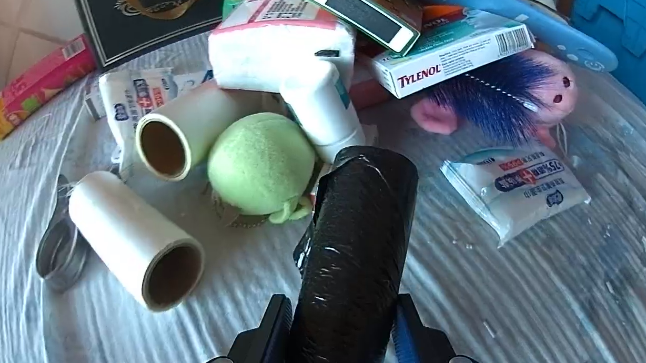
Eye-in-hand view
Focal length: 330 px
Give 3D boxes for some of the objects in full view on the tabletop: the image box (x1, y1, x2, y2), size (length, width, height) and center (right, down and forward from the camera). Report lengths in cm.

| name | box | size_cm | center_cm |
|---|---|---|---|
| white plastic film roll | [68, 171, 204, 311] | [9.9, 4.4, 4.4] | [-11.8, 3.1, 17.1] |
| green plush ball | [207, 113, 315, 223] | [6.1, 4.9, 5.1] | [-3.7, -0.4, 19.5] |

